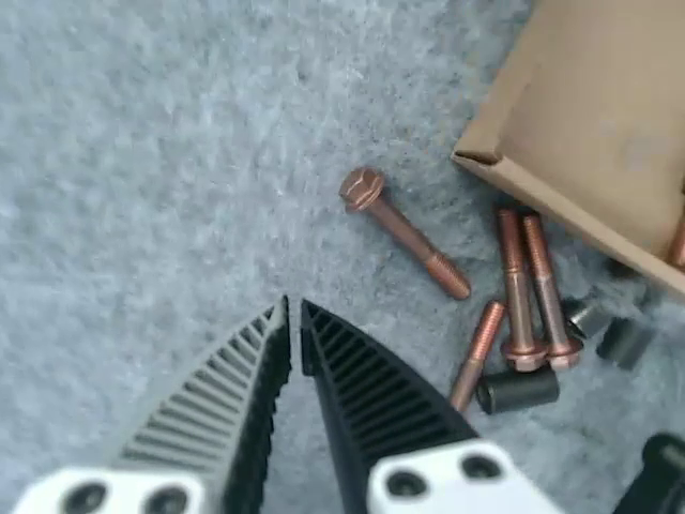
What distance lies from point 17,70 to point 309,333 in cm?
14.4

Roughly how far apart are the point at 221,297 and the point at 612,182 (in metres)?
0.167

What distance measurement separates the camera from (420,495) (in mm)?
73

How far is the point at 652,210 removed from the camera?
0.667ft

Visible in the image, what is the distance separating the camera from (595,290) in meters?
0.208

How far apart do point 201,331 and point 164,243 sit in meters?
0.039

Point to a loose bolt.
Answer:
(405, 231)

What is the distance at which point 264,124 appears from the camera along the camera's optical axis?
18.2 cm

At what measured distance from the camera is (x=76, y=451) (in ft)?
0.680

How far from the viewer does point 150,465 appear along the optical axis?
7.9 centimetres

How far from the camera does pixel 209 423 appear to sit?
0.288ft

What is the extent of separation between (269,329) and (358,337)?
0.022 metres

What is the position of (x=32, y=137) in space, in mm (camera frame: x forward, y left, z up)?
(177, 114, 45)

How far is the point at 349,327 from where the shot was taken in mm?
120

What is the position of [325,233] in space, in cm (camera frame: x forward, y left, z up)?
(19.4, 0.7, 1.1)
